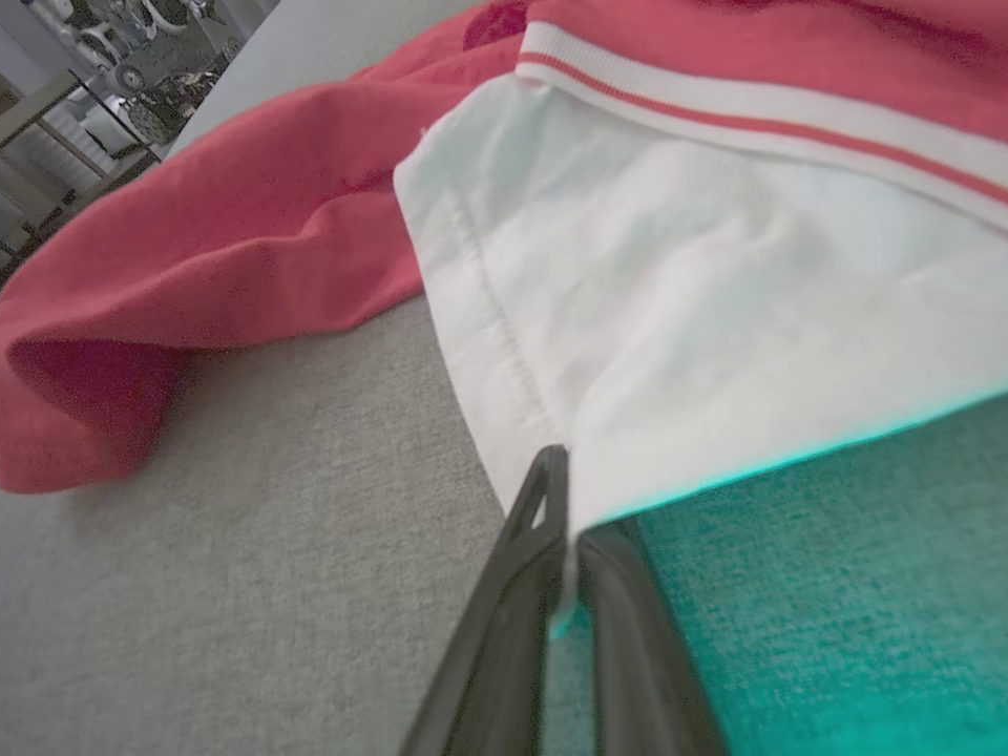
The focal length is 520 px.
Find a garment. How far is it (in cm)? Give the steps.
Location: (244, 250)
Endpoints: (196, 142), (315, 331)
Size in pixels = √((315 - 196)² + (331 - 142)²) = 223 px
Actual size ≈ 6.1 cm
Depth = focal length × actual size / size in pixels = 520 × 6.1 / 223 = 14.2 cm
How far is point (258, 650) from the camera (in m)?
0.10
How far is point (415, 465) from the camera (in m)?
0.11
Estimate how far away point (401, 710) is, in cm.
9.0
